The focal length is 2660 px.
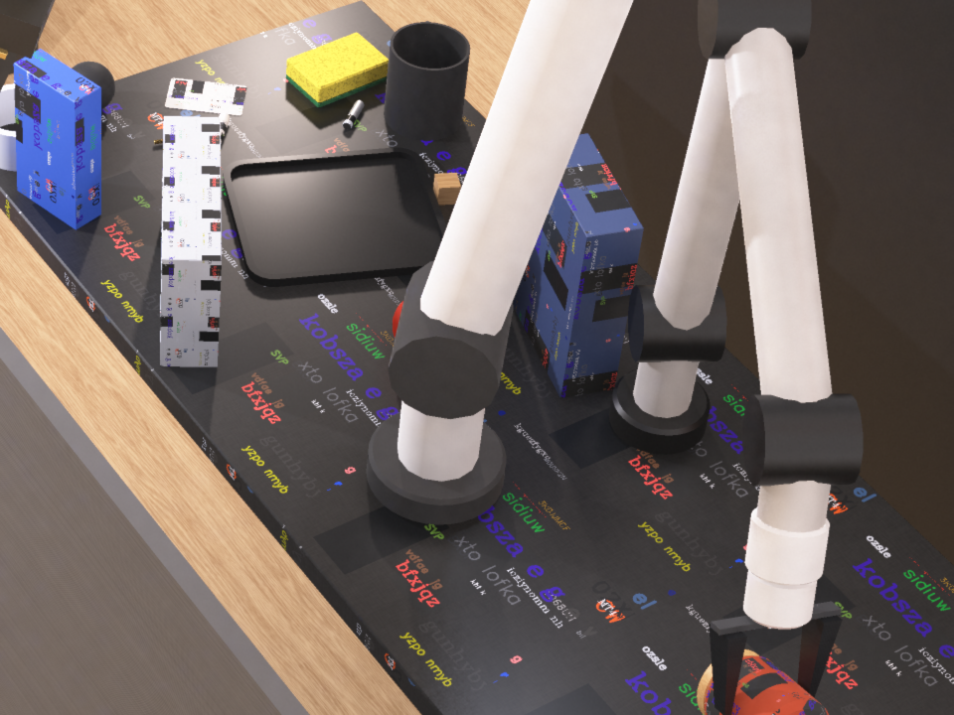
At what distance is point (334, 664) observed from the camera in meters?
3.605

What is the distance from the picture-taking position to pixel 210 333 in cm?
263.6

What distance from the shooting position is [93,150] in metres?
2.752

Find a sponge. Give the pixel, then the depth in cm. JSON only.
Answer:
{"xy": [337, 70], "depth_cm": 299.9}

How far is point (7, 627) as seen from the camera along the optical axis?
8.980 ft

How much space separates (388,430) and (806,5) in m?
0.615

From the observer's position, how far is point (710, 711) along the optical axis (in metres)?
2.275

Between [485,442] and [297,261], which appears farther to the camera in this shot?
[297,261]

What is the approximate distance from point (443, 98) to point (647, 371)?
0.491 meters

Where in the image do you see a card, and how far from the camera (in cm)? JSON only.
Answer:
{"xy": [206, 96], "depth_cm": 298.6}

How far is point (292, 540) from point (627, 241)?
0.430 metres

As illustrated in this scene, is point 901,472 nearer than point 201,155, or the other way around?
point 201,155

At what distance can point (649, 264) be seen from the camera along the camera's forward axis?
11.274 ft

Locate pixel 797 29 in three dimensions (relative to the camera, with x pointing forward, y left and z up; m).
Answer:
(2.249, -0.271, 0.278)

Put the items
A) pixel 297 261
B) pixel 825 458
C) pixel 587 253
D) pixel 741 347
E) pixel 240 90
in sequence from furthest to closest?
pixel 741 347
pixel 240 90
pixel 297 261
pixel 587 253
pixel 825 458

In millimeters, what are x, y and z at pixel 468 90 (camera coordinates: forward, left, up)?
(4563, 14, 458)

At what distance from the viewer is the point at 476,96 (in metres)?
4.553

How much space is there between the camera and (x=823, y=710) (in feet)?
7.326

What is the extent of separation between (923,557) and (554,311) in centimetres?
43.8
